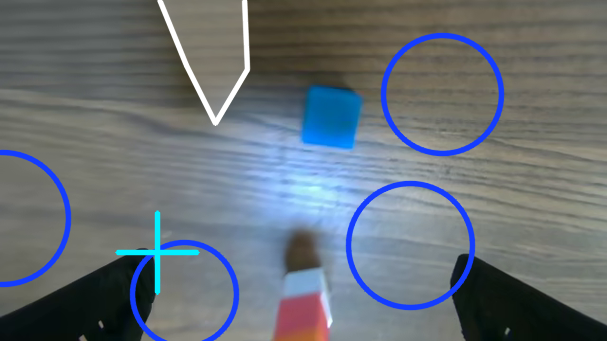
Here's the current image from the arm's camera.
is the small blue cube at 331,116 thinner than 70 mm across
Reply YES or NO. YES.
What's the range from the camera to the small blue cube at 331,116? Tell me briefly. Roughly 147 mm from the viewpoint.
